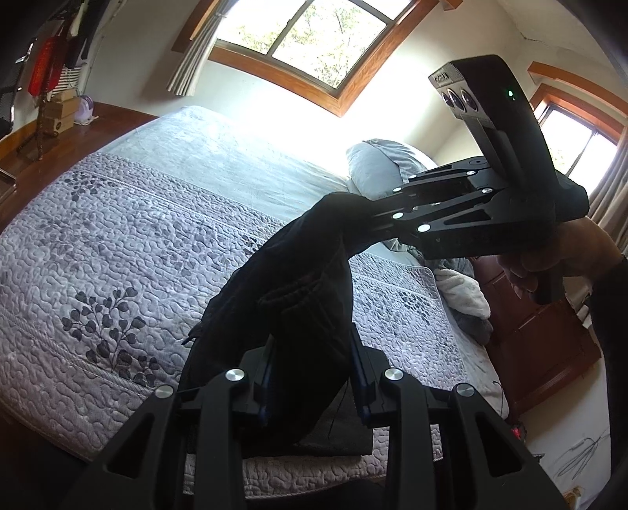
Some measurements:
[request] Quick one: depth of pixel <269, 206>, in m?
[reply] 0.87 m
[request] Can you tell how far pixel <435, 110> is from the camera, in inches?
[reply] 70 in
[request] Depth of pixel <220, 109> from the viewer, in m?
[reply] 1.61 m
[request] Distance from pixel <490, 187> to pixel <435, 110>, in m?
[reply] 2.50 m
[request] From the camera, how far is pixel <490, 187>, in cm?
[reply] 11 cm
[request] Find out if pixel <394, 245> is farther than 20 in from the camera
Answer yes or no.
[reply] yes
